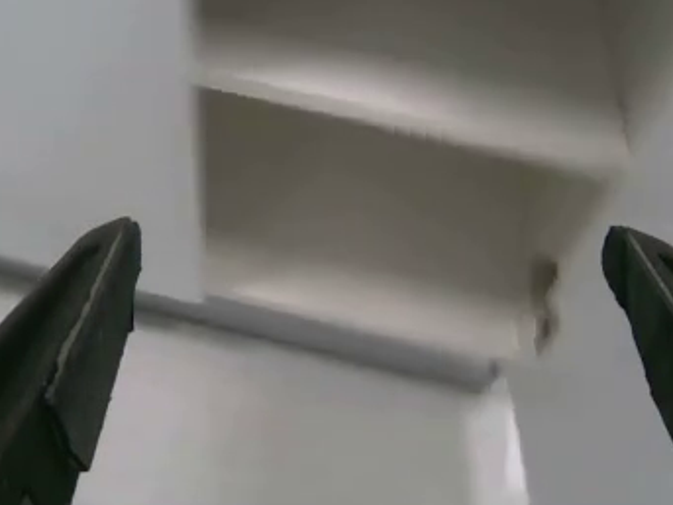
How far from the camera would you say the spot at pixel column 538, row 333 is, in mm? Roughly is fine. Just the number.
681
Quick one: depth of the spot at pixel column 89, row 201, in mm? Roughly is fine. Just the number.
658
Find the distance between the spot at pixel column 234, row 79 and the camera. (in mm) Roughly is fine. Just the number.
555
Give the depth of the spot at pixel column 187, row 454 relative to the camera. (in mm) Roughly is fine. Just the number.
717
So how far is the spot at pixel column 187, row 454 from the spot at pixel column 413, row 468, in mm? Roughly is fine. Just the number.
258
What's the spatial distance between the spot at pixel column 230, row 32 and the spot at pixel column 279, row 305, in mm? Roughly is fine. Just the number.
309
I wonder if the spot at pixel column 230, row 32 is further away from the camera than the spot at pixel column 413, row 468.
no
